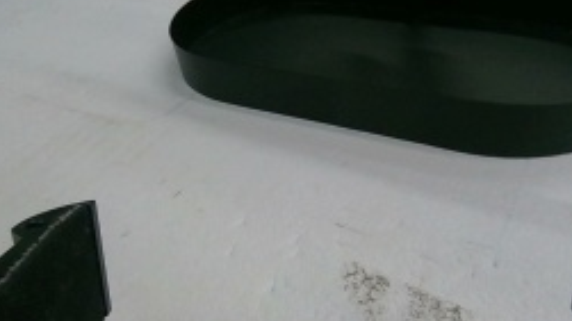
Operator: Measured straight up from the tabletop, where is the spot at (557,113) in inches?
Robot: approximately 1.0 inches
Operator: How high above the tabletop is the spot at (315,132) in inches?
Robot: approximately 0.0 inches
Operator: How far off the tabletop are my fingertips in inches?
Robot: approximately 2.8 inches
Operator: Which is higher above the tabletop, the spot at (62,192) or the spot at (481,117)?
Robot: the spot at (481,117)
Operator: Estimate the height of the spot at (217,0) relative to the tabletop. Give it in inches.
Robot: approximately 0.9 inches
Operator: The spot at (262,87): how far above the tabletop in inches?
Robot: approximately 0.7 inches
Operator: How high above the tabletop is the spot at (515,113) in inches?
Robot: approximately 1.0 inches
